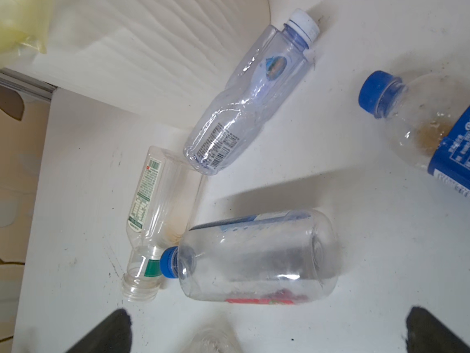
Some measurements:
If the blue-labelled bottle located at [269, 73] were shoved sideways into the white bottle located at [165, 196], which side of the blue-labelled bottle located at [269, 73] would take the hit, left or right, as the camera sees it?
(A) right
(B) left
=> (B) left
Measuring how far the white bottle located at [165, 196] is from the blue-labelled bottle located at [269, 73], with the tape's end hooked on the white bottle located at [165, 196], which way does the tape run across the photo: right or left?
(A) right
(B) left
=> (A) right
